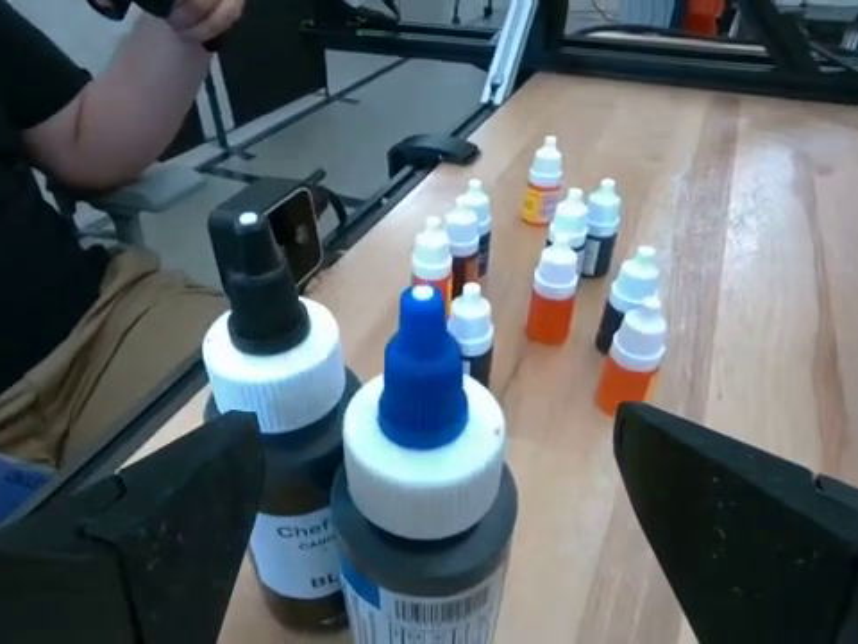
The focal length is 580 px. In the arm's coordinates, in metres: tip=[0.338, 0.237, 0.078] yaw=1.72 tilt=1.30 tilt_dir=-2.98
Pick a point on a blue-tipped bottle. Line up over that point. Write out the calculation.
Blue-tipped bottle: at (426, 507)
Spot straight below the gripper: (442, 640)
Offset right in the image ≈ -0.004 m
Offset up in the image ≈ -0.023 m, after correcting for the viewing angle (in raw pixels, the point is above the landing spot)
Image right, in the arm's axes = (cos(yaw), sin(yaw)) = (cos(1.72), sin(1.72)) = (-0.149, 0.989)
Image up, in the arm's axes = (-sin(yaw), cos(yaw)) = (-0.989, -0.149)
Move = offset right * image right + offset up * image up = -0.004 * (-0.149, 0.989) + (-0.023) * (-0.989, -0.149) = (0.023, -0.001) m
Goal = tip + move = (0.338, 0.237) + (0.023, -0.001) = (0.361, 0.236) m
Length of the move = sqrt(0.023^2 + (-0.001)^2) = 0.023 m
Lined up before moving (within 0.02 m)? 0.023 >= 0.02, so no
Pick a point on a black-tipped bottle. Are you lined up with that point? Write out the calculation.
Black-tipped bottle: at (283, 378)
Spot straight below the gripper: (442, 640)
Offset right in the image ≈ -0.029 m
Offset up in the image ≈ 0.002 m
Image right, in the arm's axes = (cos(yaw), sin(yaw)) = (cos(1.72), sin(1.72)) = (-0.149, 0.989)
Image up, in the arm's axes = (-sin(yaw), cos(yaw)) = (-0.989, -0.149)
Move = offset right * image right + offset up * image up = -0.029 * (-0.149, 0.989) + 0.002 * (-0.989, -0.149) = (0.002, -0.029) m
Goal = tip + move = (0.338, 0.237) + (0.002, -0.029) = (0.340, 0.208) m
Length of the move = sqrt(0.002^2 + (-0.029)^2) = 0.029 m
Lined up (within 0.02 m)? 0.029 >= 0.02, so no
